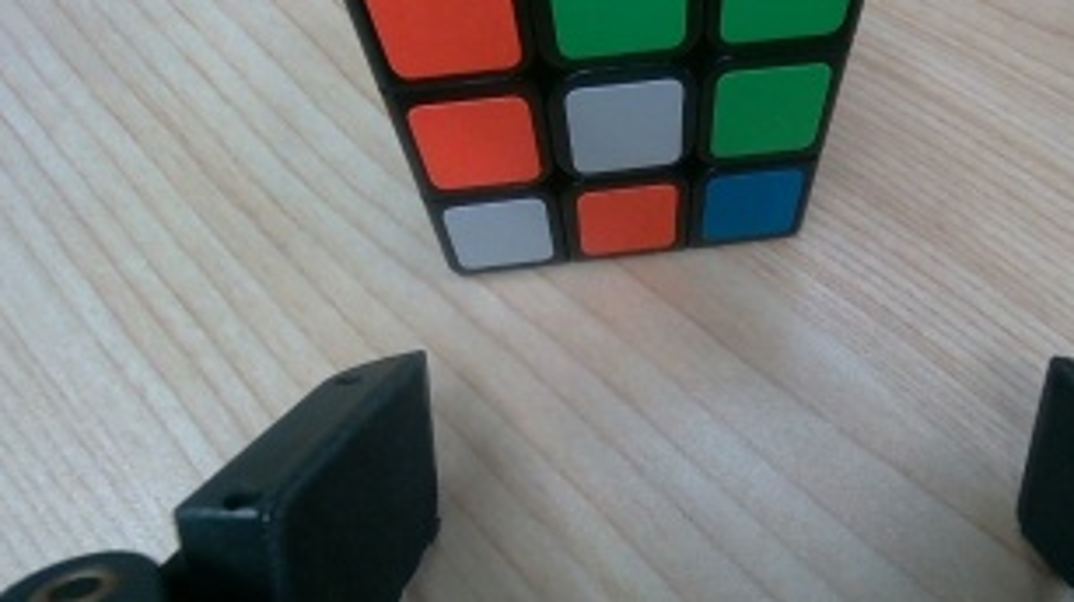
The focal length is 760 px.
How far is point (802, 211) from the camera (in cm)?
11.7
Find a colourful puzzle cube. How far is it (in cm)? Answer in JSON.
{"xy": [613, 96], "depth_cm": 9.1}
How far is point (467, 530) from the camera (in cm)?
10.1
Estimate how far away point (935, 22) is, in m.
0.147
